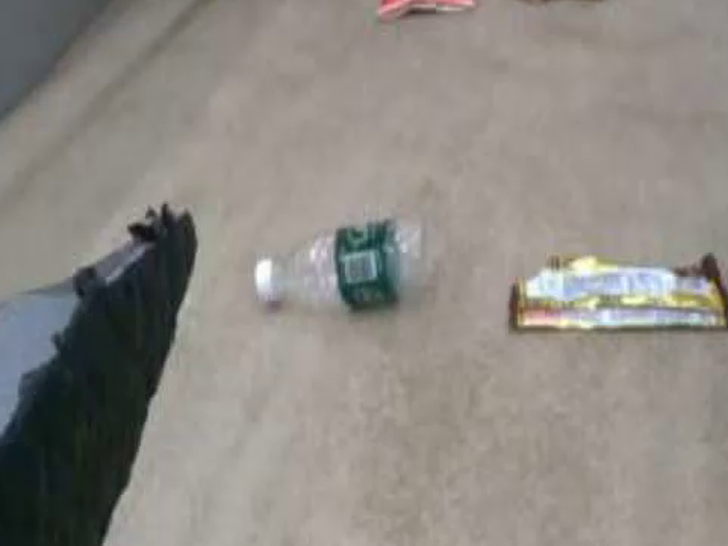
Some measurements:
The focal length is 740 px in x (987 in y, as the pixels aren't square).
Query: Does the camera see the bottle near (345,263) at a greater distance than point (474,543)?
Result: Yes
